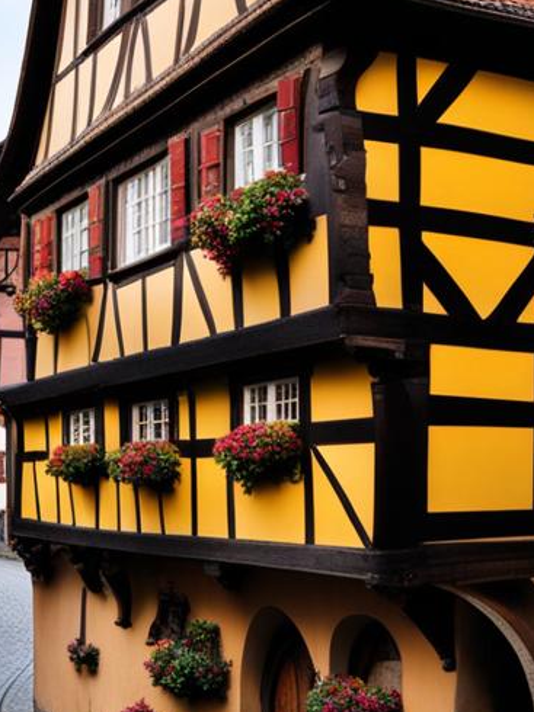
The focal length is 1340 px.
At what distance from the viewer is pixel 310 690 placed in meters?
13.7

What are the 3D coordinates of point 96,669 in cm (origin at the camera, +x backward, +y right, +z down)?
(-1842, -234, 430)

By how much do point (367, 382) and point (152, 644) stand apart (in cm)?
686

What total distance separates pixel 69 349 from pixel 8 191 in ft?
15.0

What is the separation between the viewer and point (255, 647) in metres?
15.1

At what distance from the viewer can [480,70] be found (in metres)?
11.7

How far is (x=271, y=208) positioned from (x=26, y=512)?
9.31 meters

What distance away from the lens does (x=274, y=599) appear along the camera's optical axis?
14391 millimetres

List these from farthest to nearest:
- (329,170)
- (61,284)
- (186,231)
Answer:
1. (61,284)
2. (186,231)
3. (329,170)

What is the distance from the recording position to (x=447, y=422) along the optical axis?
11138 millimetres

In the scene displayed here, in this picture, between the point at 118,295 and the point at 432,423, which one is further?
the point at 118,295

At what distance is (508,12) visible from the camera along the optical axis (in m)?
11.3

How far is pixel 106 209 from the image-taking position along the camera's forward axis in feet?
52.6

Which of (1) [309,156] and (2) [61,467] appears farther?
(2) [61,467]

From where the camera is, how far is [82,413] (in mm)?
17446

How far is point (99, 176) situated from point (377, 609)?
6619mm

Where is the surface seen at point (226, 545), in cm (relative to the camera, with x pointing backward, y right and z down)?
(-1326, -40, 187)

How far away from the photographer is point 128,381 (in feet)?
49.2

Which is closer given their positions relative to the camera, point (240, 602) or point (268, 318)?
point (268, 318)

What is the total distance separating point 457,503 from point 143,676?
7294mm

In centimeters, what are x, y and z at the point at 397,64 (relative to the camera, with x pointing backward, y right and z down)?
(-1129, 110, -245)

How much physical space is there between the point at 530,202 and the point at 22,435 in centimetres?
999

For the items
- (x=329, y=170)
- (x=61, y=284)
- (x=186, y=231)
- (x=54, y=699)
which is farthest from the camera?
(x=54, y=699)
